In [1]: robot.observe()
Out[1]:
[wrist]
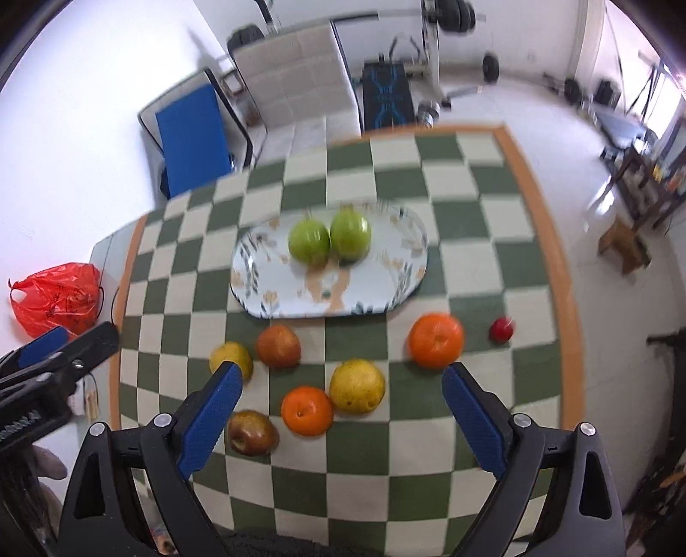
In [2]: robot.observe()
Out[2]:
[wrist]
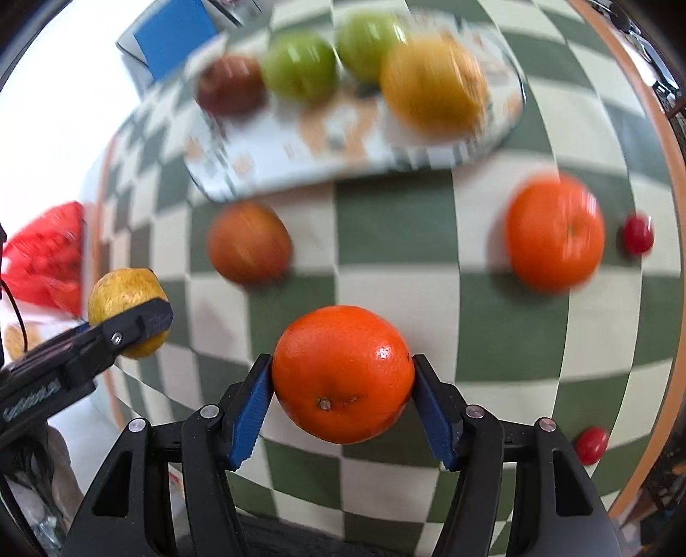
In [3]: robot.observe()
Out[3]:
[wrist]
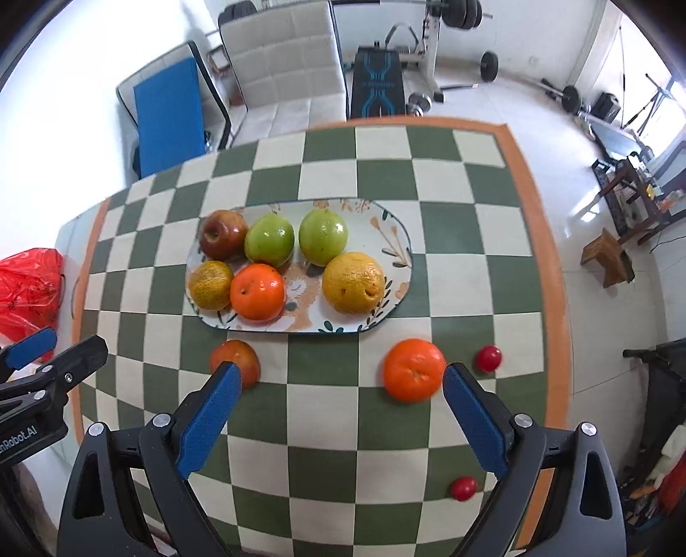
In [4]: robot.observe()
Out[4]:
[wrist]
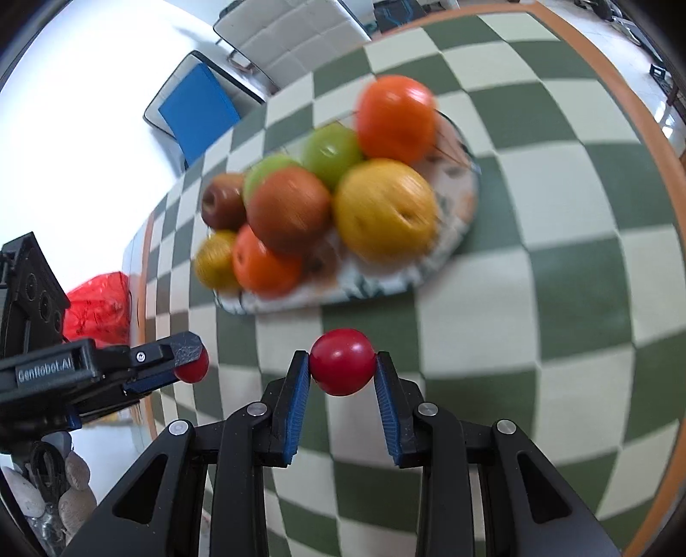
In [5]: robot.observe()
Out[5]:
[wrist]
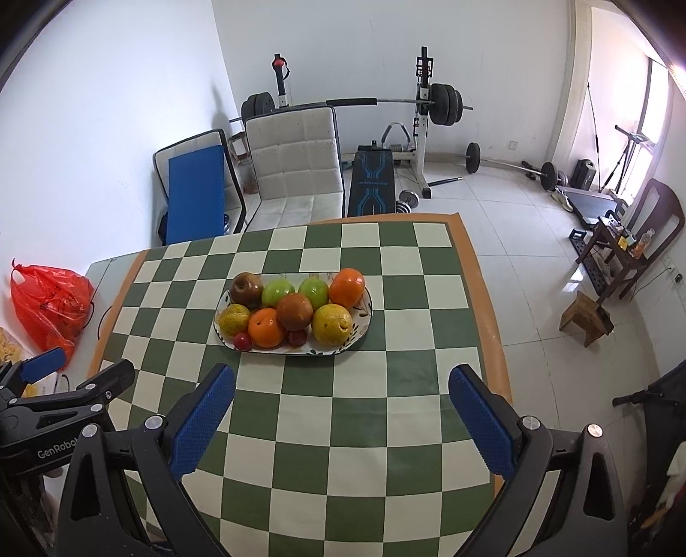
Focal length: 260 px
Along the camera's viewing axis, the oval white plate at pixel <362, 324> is 41 cm out.
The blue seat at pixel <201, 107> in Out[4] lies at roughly 68 cm from the camera.
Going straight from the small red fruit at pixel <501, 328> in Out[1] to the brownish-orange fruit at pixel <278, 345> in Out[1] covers 26 cm.
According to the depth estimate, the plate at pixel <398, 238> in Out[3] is 28 cm from the camera.
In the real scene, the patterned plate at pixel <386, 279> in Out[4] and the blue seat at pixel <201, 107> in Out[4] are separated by 98 cm, point to point.
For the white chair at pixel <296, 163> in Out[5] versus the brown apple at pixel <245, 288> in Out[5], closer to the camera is the brown apple.
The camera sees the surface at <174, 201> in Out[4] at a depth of 43 cm.
